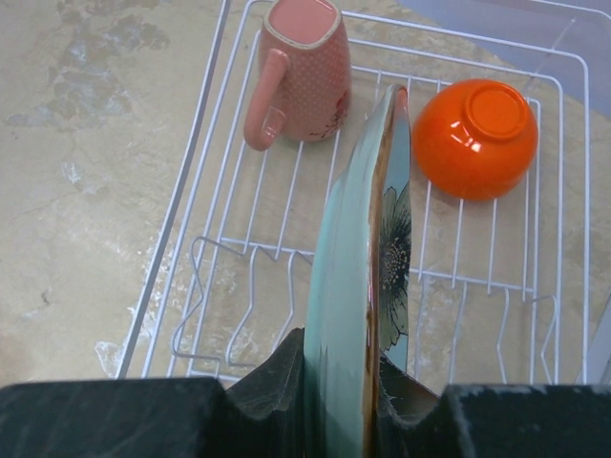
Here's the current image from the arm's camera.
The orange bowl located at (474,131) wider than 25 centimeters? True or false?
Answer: false
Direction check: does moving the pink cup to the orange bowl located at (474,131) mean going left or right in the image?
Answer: right
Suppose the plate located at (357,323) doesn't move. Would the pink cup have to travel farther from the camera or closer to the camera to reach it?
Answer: closer
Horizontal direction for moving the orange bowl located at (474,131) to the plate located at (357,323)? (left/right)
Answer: left
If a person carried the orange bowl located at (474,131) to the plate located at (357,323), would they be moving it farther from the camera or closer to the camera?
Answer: closer
